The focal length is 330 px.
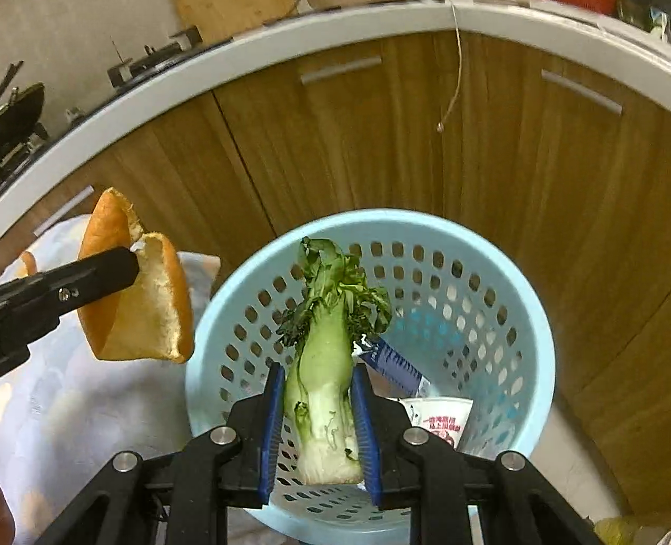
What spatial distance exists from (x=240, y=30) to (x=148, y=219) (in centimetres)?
64.7

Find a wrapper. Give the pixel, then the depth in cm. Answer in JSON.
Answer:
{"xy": [392, 363], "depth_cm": 35.8}

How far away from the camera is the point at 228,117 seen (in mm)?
433

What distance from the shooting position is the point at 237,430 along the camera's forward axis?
3.07 inches

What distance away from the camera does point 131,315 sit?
12.6 centimetres

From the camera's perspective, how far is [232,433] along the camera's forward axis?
7.2 cm

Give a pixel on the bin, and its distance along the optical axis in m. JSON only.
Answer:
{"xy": [540, 345], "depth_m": 0.182}

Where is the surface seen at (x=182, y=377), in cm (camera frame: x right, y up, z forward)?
(-11.5, -7.8, 21.5)

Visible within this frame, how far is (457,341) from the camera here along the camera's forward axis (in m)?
0.325

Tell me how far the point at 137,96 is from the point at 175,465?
46.6cm

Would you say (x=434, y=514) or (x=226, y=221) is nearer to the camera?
(x=434, y=514)

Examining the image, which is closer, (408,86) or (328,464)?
(328,464)

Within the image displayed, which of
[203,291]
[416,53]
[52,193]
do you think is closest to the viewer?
[203,291]

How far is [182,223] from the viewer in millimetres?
511

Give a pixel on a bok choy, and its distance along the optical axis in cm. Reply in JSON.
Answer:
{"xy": [324, 376], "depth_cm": 10.6}

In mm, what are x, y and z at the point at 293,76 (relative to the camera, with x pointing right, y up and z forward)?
(-60, 303, 431)

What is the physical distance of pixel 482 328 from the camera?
272 mm

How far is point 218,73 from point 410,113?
0.353 metres

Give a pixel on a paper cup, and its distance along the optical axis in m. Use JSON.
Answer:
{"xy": [442, 421], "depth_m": 0.281}

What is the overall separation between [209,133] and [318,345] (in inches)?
17.43

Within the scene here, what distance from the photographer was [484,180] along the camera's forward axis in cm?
64.1
